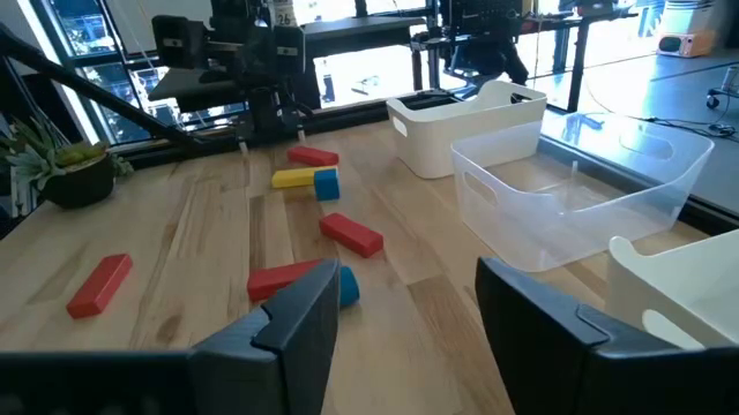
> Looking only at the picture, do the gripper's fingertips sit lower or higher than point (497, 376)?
In the picture, the gripper's fingertips appear higher than point (497, 376).
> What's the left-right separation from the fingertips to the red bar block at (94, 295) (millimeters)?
267 millimeters left or so.
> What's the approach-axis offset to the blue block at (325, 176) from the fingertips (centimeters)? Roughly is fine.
Roughly 36 centimeters ahead of the tips.
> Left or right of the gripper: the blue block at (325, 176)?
left
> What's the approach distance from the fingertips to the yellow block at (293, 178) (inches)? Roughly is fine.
I'd say 16 inches.
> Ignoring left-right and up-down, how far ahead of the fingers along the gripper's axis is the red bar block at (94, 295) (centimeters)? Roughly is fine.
I'd say 19 centimeters.
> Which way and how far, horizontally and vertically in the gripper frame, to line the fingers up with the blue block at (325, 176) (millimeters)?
It's 74 millimeters left and 73 millimeters down in the gripper's frame.
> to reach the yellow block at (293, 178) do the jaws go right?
no
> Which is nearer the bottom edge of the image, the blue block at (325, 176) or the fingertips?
The fingertips are nearer the bottom of the image than the blue block at (325, 176).
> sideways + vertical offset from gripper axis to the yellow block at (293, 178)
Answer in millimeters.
Go 123 millimeters left and 86 millimeters down.
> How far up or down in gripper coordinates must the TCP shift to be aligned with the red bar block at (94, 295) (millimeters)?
Shift 137 millimeters down.
